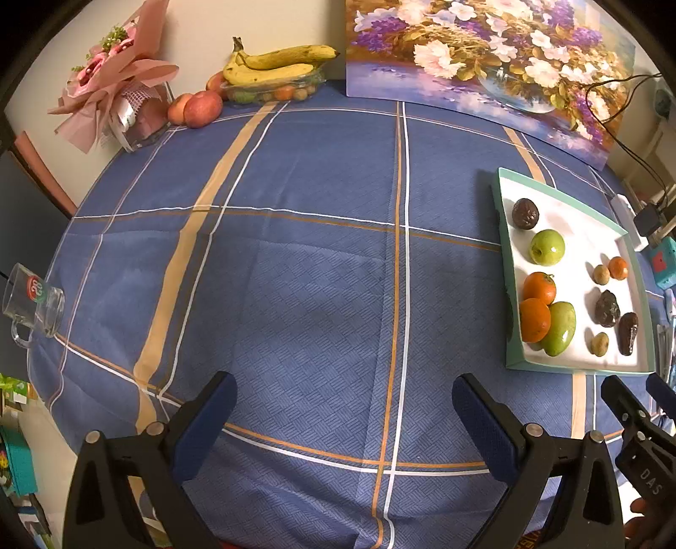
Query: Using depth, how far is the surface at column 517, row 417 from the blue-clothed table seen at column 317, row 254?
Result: 23.3 cm
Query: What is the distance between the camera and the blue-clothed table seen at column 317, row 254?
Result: 23.1 cm
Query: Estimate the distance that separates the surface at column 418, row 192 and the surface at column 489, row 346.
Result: 17.4 cm
